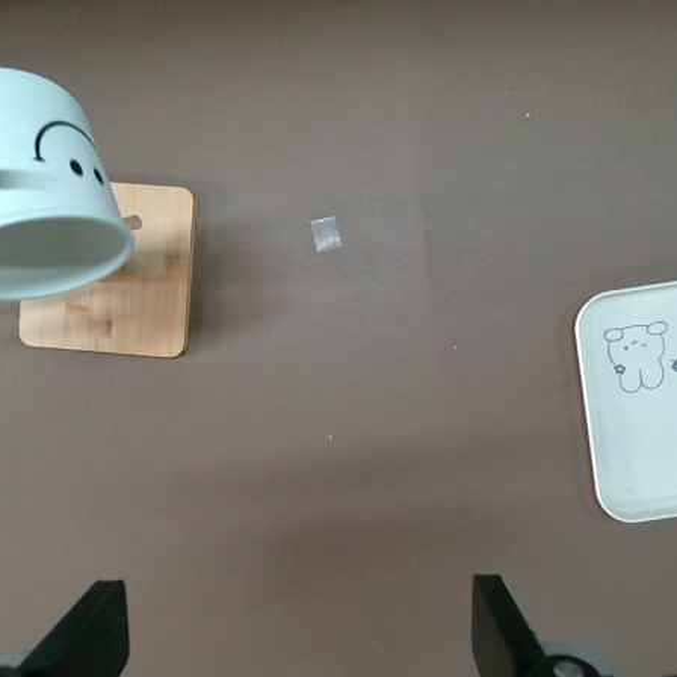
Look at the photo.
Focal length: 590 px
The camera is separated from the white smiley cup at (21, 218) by 257 mm.
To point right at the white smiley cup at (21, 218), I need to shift 130 mm left and 120 mm up.
